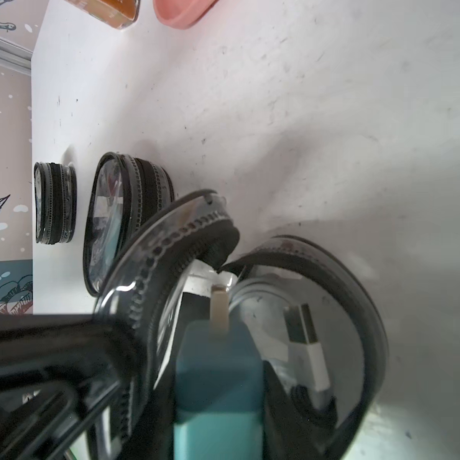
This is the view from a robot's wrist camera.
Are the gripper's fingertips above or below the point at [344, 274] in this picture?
below

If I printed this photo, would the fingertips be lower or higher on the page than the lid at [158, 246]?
lower

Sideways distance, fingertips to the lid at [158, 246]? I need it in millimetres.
left by 16

